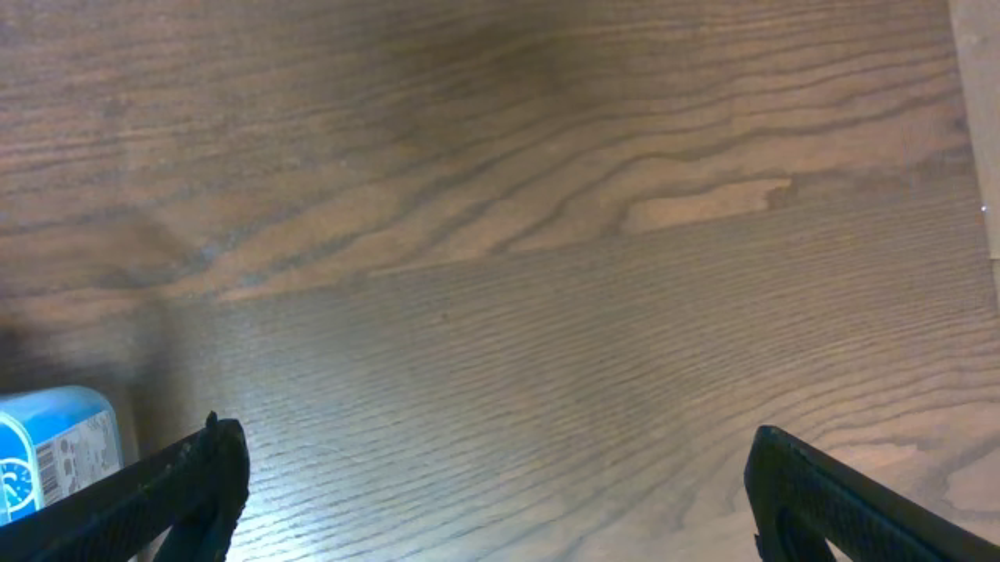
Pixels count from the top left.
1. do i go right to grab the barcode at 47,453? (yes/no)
No.
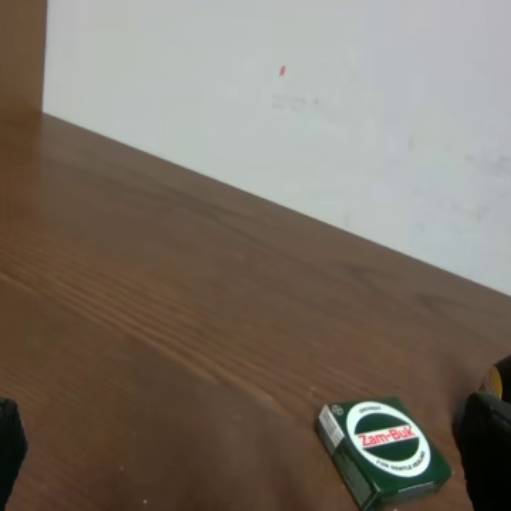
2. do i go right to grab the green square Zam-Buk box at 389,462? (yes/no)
Yes.
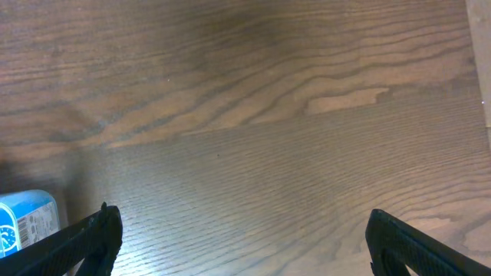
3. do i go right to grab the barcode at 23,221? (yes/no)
No.
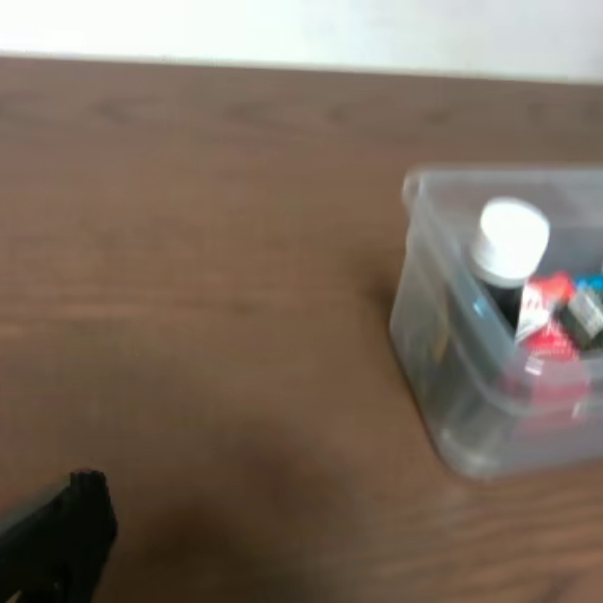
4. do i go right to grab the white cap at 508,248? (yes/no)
Yes.
